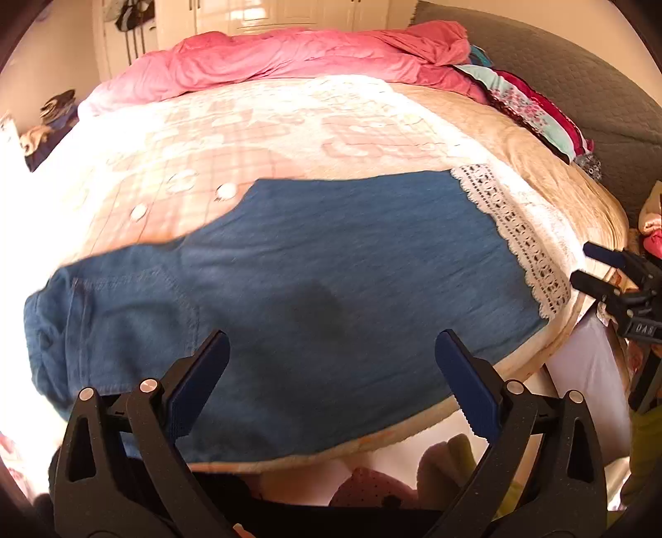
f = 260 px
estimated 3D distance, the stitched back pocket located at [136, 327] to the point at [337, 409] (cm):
14.6
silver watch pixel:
silver watch not visible
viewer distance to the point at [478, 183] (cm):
25.9
